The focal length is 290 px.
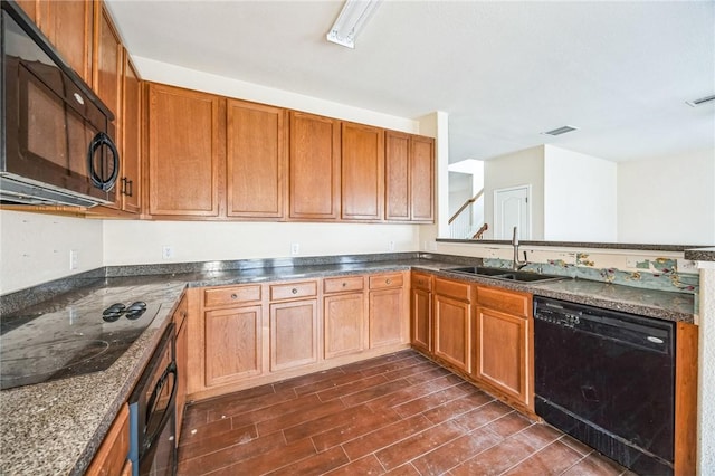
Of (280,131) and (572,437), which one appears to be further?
(280,131)

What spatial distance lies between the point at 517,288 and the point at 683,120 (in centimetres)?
384

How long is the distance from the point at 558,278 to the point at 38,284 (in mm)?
3216

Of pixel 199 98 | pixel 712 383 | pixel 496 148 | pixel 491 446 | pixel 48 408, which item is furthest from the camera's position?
pixel 496 148

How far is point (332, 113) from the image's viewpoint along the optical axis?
3188mm

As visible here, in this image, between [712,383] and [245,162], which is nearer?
[712,383]

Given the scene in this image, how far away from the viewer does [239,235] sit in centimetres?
277

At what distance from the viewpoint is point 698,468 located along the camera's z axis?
1314mm

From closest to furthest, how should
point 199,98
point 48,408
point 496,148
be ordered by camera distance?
point 48,408 → point 199,98 → point 496,148

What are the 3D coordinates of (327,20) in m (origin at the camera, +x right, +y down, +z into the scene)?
(-0.20, -1.44, 1.94)

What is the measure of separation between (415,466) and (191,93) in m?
2.95

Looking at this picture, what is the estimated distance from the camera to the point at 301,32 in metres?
2.05

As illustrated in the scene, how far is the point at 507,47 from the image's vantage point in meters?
2.22

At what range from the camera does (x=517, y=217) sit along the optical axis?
205 inches

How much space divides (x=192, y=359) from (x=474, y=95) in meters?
3.48

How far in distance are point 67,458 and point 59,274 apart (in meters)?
1.72

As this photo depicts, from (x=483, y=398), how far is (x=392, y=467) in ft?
3.27

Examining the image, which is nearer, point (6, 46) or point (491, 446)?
point (6, 46)

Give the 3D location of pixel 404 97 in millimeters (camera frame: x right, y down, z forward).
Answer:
(498, -1471, 3080)

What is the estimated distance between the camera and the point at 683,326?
136 centimetres

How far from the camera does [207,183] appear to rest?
7.69ft

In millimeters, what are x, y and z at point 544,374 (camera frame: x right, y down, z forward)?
(1202, 879, 1887)

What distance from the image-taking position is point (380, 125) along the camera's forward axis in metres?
3.49
